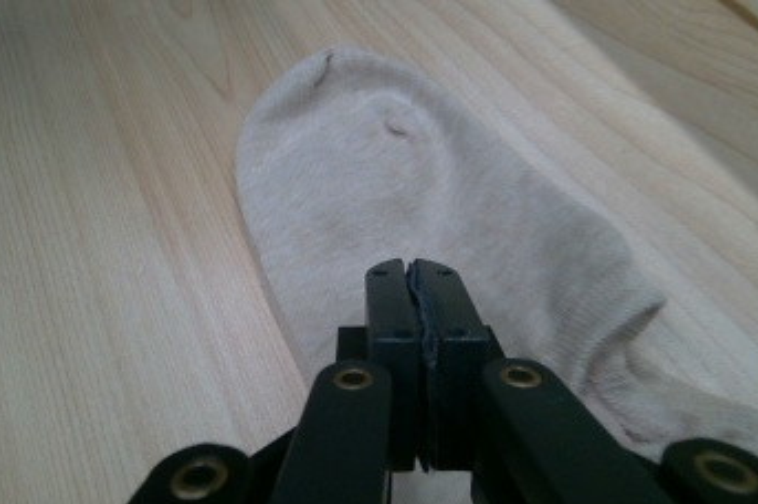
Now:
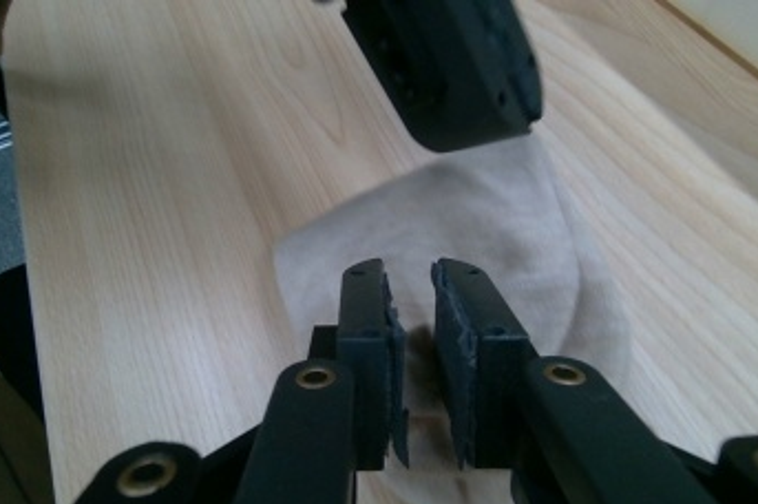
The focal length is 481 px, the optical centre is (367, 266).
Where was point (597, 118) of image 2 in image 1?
[500, 39]
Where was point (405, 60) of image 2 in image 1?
moved
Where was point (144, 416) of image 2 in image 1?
[32, 397]
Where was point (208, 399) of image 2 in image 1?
[93, 375]
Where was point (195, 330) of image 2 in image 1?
[80, 307]
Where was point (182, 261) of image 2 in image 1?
[67, 237]
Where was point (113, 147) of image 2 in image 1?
[0, 122]
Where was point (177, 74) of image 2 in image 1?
[63, 36]
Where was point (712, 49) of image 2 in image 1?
out of view
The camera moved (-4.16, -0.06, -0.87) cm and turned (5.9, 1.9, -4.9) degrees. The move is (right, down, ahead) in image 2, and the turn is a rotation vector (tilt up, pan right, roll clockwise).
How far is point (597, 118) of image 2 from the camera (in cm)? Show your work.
Same point in image 1: (500, 39)
Lens distortion: small
Without the rotation = (500, 39) rotated by (-5.9, -1.9, 4.9) degrees = (494, 109)
Shift in x = 494 − 597 = -103 px
Pixels from centre = 494 − 367 = 127 px
Depth = (focal length × move right − pixels from centre × move ahead) / shift = (481 × (-4.16) − 127 × (-0.87)) / (-103) = (-2000.96 − (-110.49)) / (-103) = -1890.47 / (-103) = 18.4 cm
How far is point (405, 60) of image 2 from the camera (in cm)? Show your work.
Same point in image 1: it moved, so can't triangulate
Depth by eye ≈ 9.2 cm
